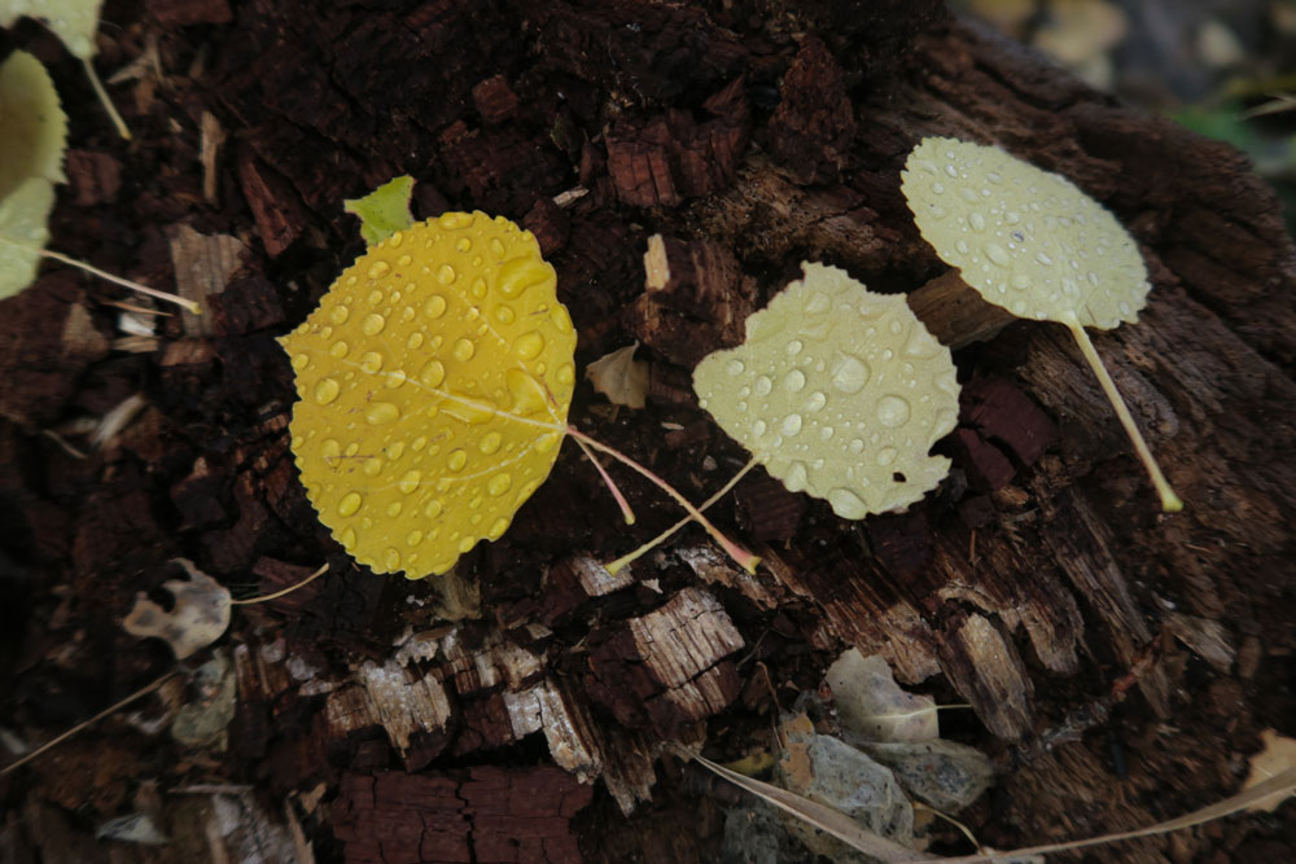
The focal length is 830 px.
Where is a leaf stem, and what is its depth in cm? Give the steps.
Pixel: (673, 491)
Edges: (569, 426), (756, 564)
Size in the image = √((756 - 569)² + (564 - 426)²) = 232 px
Physical size ≈ 2.7 cm
Distance = focal length × physical size / size in the image = 830 × 2.7 / 232 = 9.7 cm
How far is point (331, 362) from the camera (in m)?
0.112
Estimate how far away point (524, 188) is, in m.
0.119
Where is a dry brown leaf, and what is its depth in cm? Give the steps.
Pixel: (879, 701)
Edges: (828, 667), (937, 737)
Size in the image = √((937 - 828)² + (737 - 667)²) = 130 px
Physical size ≈ 1.8 cm
Distance = focal length × physical size / size in the image = 830 × 1.8 / 130 = 11.5 cm
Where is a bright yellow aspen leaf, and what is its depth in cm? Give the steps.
Pixel: (430, 391)
Edges: (376, 570), (485, 215)
Size in the image = √((485 - 376)² + (570 - 215)²) = 371 px
Physical size ≈ 4.9 cm
Distance = focal length × physical size / size in the image = 830 × 4.9 / 371 = 11.0 cm
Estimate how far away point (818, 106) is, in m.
0.114
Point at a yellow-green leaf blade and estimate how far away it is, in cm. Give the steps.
Pixel: (836, 395)
Edges: (748, 336), (948, 468)
Size in the image = √((948 - 748)² + (468 - 336)²) = 240 px
Physical size ≈ 3.1 cm
Distance = focal length × physical size / size in the image = 830 × 3.1 / 240 = 10.7 cm
